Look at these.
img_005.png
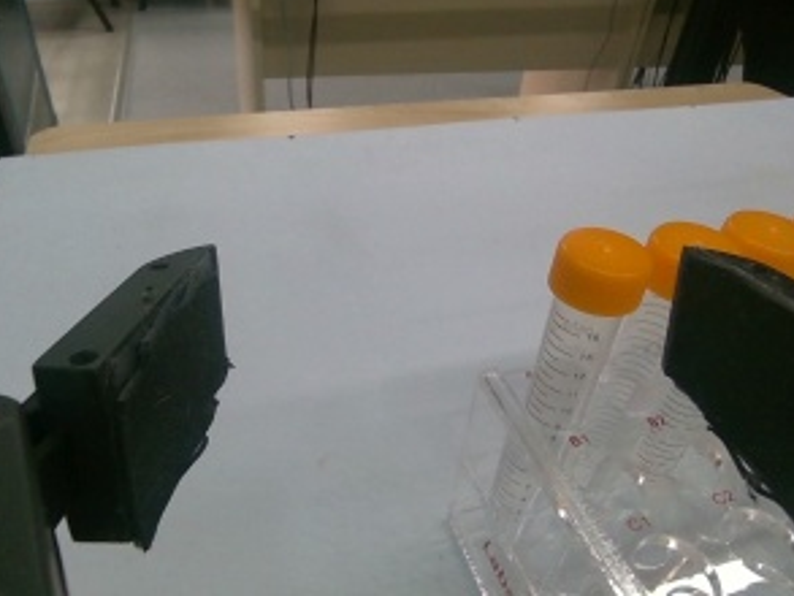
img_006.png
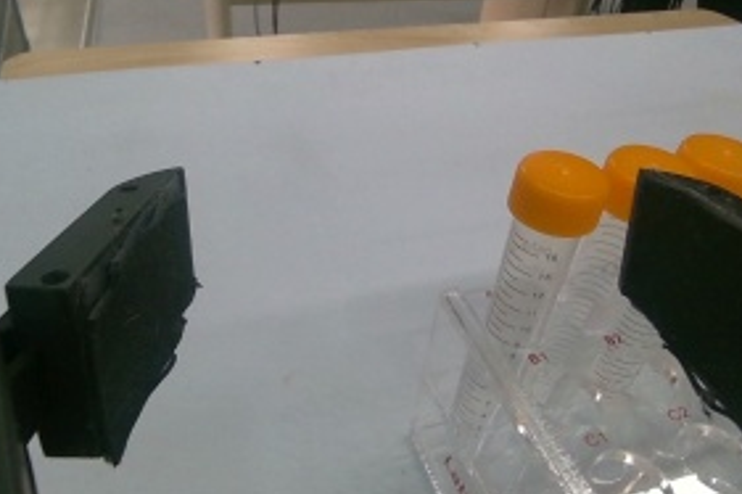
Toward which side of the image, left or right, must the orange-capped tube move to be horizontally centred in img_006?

left

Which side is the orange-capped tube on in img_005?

right

